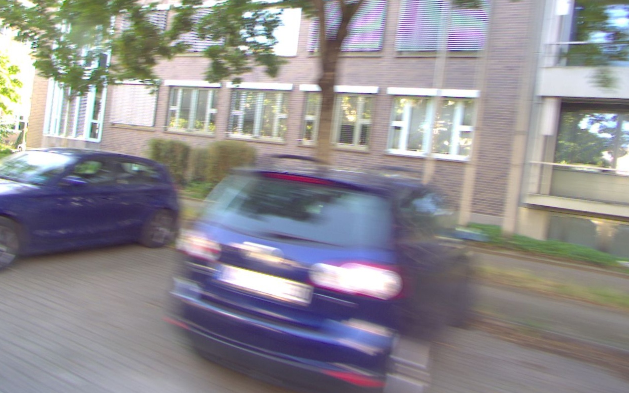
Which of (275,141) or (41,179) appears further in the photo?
(275,141)

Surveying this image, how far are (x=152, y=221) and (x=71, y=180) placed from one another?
5.43ft

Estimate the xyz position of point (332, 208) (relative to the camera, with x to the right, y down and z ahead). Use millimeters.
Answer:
(111, 70, 3104)

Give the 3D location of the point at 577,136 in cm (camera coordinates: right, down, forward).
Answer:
(833, -183, 1590)

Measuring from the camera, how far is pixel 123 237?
22.9 feet

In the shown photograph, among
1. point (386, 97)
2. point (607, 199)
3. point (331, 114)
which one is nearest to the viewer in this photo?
point (331, 114)

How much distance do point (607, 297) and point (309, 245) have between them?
6.06 m

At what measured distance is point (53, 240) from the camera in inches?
234

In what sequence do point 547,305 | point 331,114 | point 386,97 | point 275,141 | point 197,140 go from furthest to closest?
point 197,140, point 275,141, point 386,97, point 331,114, point 547,305

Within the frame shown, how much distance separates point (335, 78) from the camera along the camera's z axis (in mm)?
9043

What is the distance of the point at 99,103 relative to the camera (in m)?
27.7

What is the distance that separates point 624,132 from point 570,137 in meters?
1.46

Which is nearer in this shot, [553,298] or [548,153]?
[553,298]

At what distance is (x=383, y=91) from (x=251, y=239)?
53.8 ft

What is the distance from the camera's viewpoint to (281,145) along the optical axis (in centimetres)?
2069

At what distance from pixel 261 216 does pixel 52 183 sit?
4.04m

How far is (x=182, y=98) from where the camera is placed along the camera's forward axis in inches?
925

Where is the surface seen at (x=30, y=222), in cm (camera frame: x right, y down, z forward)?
(-326, 28, 563)

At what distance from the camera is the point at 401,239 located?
3.14 m

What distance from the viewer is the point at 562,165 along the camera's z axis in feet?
49.2

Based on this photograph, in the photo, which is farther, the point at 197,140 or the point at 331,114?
the point at 197,140

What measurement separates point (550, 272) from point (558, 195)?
24.8ft

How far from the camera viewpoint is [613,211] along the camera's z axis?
14.3m
